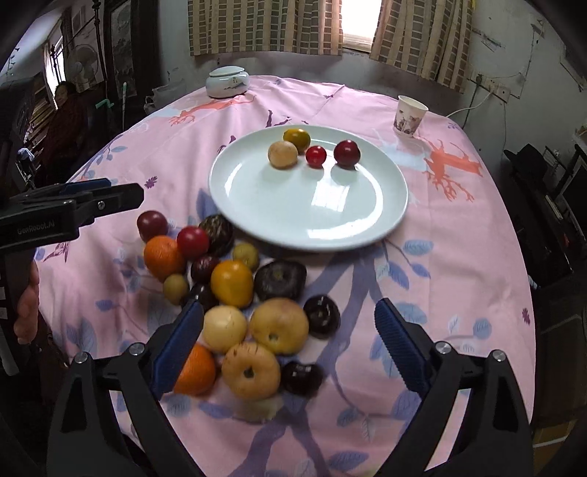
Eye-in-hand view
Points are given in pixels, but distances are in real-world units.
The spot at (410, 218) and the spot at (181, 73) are 172.8 centimetres apart.
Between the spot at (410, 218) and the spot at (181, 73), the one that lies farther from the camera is the spot at (181, 73).
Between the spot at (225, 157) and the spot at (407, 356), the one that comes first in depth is the spot at (407, 356).
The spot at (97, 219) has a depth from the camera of 25.5 centimetres.
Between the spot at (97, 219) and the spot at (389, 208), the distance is 42.2 centimetres.
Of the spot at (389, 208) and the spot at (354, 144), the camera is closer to the spot at (389, 208).
